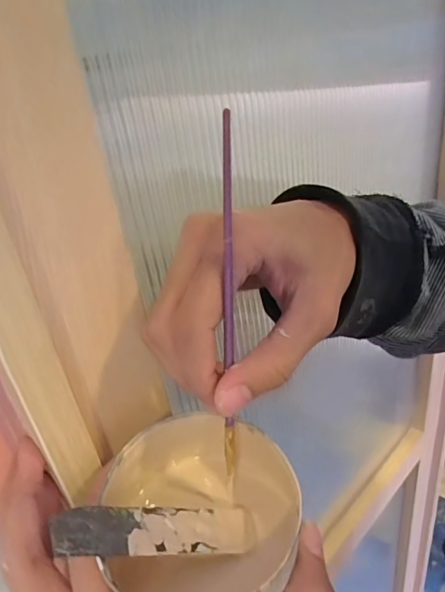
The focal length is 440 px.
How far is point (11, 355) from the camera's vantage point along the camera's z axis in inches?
6.88

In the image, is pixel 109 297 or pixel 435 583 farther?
pixel 435 583

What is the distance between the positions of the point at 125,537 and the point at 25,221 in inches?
5.14

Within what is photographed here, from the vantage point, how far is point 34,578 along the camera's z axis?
0.183 m

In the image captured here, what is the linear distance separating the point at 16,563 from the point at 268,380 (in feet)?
0.426

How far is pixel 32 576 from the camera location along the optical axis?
0.183 m

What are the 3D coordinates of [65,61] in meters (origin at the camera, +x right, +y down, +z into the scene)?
(-0.058, -0.087, 0.166)

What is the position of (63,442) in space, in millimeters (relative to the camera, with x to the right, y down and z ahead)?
(-72, 67, 202)

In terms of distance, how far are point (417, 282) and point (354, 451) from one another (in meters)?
0.548

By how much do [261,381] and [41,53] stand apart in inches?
5.79

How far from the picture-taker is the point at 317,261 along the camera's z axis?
197mm

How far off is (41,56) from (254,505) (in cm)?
20.8

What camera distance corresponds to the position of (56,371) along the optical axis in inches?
7.55

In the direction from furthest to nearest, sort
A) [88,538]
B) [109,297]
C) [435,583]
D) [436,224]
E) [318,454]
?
[435,583], [318,454], [436,224], [109,297], [88,538]

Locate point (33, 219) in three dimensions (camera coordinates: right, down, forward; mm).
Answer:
(-75, -30, 176)

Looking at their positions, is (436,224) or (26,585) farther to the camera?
(436,224)

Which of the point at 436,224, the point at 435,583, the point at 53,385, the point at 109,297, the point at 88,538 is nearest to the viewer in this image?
the point at 88,538

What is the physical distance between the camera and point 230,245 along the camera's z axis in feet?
0.558

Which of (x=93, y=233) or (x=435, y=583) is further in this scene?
(x=435, y=583)

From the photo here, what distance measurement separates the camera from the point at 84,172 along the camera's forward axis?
185mm

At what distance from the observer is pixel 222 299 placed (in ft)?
0.581

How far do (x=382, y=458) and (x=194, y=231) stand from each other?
557 millimetres

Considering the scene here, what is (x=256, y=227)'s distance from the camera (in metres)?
0.181
